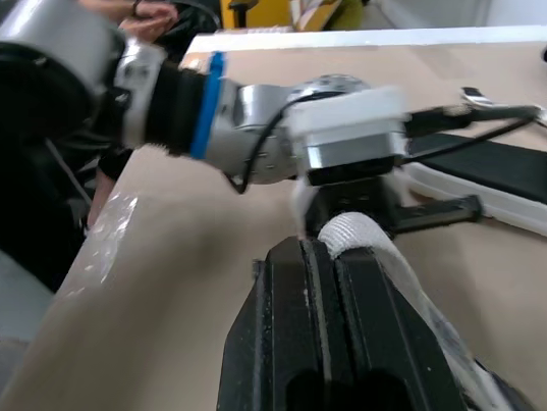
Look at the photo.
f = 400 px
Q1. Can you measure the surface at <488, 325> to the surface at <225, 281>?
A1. 16.6cm

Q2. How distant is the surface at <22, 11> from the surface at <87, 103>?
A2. 5.6cm

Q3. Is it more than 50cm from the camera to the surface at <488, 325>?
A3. no

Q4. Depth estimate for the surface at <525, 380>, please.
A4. 20.8cm

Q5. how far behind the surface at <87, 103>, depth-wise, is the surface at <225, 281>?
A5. 3.9cm

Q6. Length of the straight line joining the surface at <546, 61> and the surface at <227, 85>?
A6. 50.7cm

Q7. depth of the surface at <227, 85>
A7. 26.8cm

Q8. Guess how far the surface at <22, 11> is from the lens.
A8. 21.7cm

